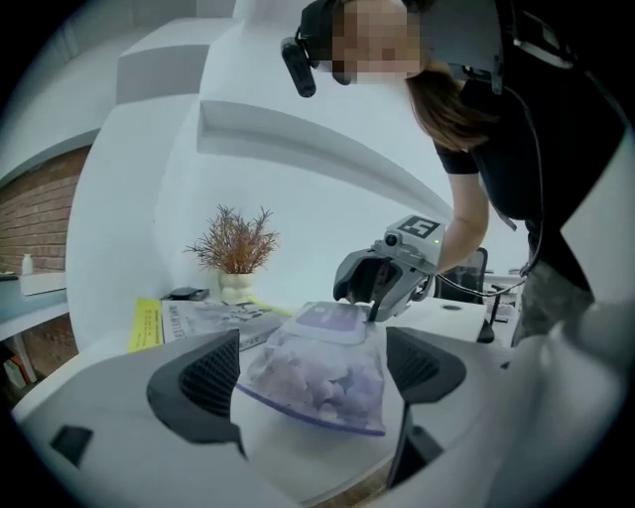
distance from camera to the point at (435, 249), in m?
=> around 0.168 m
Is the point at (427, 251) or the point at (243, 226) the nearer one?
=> the point at (427, 251)
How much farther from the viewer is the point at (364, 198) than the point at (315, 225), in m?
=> around 0.145 m
